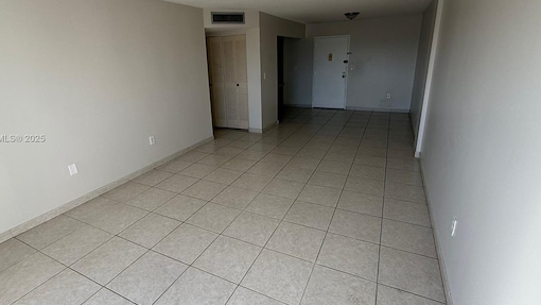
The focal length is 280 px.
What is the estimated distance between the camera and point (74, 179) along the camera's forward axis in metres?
2.82

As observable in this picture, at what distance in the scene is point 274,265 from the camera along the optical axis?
2.11 meters

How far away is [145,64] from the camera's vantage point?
347 centimetres

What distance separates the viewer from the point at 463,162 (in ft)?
6.21

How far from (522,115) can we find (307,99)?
7.00 meters

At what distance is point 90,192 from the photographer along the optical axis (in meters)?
3.01

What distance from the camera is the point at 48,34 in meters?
2.37

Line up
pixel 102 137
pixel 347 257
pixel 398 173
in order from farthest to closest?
pixel 398 173 → pixel 102 137 → pixel 347 257

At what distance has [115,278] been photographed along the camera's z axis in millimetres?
1943

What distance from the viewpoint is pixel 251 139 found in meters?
5.21

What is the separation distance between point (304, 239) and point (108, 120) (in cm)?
257

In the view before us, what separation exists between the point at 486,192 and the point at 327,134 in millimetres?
4086

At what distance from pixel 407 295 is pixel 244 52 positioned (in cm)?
453

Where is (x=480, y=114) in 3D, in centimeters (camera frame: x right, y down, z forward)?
(117, -22, 165)

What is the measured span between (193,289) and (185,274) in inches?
6.5

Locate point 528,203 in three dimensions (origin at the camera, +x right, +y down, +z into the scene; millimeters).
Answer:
(885, 172, 1040)

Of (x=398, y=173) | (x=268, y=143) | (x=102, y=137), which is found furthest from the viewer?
(x=268, y=143)

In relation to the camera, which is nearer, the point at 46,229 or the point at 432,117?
the point at 46,229

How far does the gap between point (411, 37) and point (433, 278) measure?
6126mm

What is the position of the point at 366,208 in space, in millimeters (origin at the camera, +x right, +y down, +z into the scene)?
(943, 554, 2874)

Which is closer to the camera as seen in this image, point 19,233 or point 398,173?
point 19,233

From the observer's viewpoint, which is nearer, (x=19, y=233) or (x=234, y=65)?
(x=19, y=233)

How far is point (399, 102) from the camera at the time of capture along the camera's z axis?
7.13m
